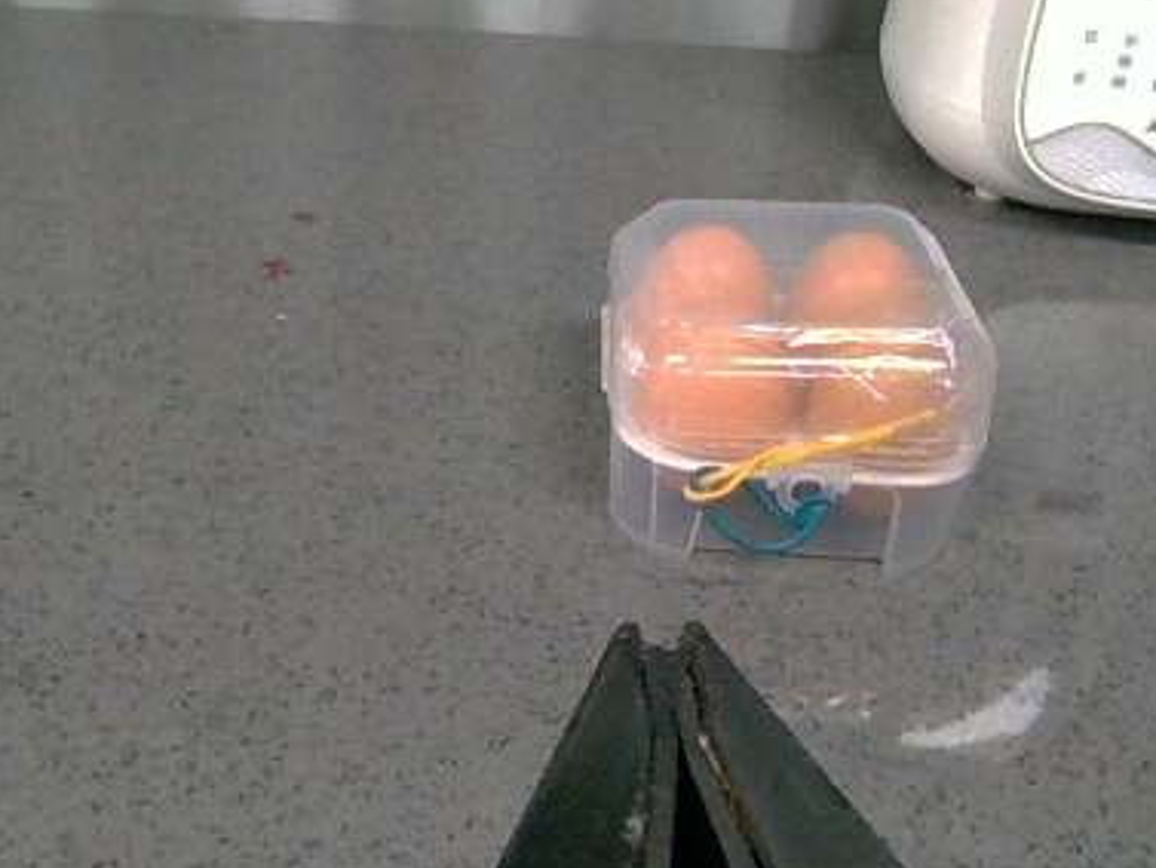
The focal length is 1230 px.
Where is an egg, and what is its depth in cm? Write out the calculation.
Pixel: (857, 283)
Opposite edges: (795, 280), (918, 280)
Span in pixels = 918 - 795 = 123 px
Real span ≈ 3.4 cm
Distance = focal length * real span / span in pixels = 1230 * 3.4 / 123 = 34.0 cm
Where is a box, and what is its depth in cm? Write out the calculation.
Pixel: (795, 348)
Opposite edges: (603, 377), (992, 391)
Span in pixels = sqrt((992 - 603)^2 + (391 - 377)^2) = 389 px
Real span ≈ 9.8 cm
Distance = focal length * real span / span in pixels = 1230 * 9.8 / 389 = 31.0 cm
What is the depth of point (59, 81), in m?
0.640
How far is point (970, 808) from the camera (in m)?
0.260
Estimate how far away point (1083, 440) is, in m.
0.385
